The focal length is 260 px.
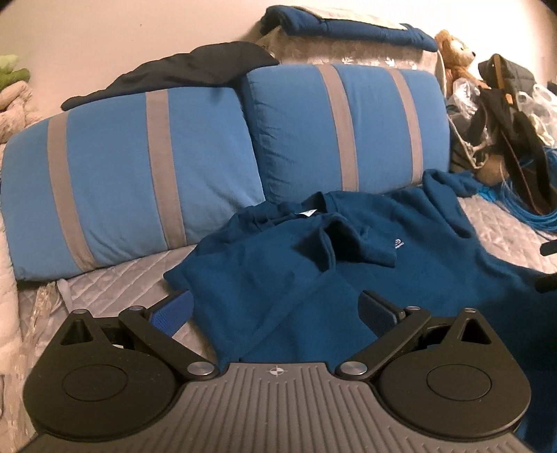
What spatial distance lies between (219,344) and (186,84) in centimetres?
44.3

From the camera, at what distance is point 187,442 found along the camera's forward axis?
0.035 metres

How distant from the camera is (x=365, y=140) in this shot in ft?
1.633

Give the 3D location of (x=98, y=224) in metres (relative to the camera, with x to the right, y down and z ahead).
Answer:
(-0.308, -0.014, 0.367)

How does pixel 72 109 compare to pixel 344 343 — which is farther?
pixel 72 109

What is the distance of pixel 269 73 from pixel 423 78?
42.4 cm

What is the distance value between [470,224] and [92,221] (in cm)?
70.7

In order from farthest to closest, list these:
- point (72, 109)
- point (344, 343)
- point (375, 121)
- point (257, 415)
point (375, 121)
point (72, 109)
point (344, 343)
point (257, 415)

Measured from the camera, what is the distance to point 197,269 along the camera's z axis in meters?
0.386

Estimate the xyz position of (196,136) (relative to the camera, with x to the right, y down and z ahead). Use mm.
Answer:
(-142, -169, 414)

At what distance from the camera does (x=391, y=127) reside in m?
0.505

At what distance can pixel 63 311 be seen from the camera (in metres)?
0.318

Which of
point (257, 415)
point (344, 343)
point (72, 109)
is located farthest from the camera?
point (72, 109)

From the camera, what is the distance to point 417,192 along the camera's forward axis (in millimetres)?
485

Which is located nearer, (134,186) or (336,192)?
(134,186)

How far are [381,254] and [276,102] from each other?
1.093 feet

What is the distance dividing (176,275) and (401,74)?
67.3 cm

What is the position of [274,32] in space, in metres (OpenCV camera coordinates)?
(-0.006, -0.489, 0.492)

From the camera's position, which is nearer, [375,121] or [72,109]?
[72,109]

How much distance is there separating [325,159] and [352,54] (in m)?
0.347

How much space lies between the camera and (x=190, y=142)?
0.411 metres

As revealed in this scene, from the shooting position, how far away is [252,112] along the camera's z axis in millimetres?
452

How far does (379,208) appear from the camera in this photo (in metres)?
0.495
